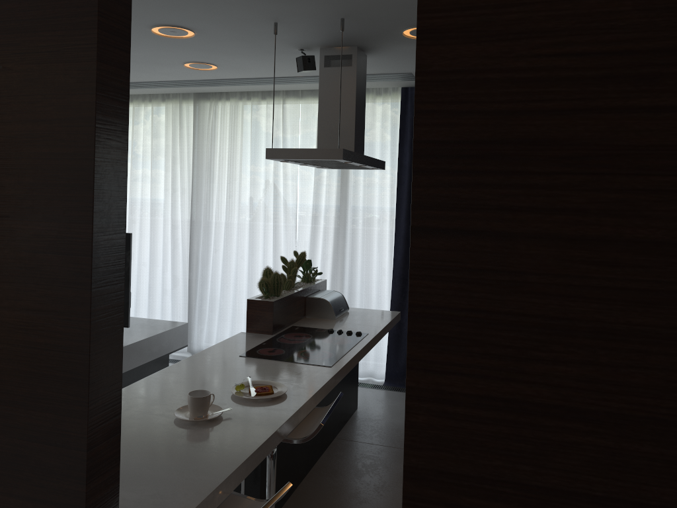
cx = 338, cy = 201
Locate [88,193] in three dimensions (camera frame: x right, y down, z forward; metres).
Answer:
(-0.51, -0.02, 1.20)

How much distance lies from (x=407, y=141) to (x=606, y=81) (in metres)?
4.08

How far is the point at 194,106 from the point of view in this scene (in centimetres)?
566

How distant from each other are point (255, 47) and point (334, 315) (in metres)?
1.86

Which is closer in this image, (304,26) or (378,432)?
(304,26)

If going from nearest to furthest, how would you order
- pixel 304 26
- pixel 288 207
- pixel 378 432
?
pixel 304 26, pixel 378 432, pixel 288 207

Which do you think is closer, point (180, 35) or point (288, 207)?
point (180, 35)

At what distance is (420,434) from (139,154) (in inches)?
213

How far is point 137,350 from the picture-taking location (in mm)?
4274

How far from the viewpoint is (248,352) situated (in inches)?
122

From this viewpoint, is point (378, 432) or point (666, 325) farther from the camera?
point (378, 432)

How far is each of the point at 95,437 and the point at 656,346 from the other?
1.09 metres

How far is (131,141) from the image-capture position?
5.85 meters

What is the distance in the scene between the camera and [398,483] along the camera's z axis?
3294 millimetres

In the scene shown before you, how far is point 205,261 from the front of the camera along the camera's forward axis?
221 inches

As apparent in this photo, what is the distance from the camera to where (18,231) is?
1.25 m

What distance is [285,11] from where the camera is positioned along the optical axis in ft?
9.90

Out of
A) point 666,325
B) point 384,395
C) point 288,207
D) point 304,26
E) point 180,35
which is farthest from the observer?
point 288,207

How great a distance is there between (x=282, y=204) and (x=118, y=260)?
414 centimetres

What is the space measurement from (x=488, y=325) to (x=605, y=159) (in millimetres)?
325

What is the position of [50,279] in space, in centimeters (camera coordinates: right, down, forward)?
(-61, 16, 123)

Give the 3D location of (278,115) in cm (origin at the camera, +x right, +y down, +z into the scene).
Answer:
(-55, -80, 537)

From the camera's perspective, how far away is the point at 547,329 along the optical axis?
942 mm
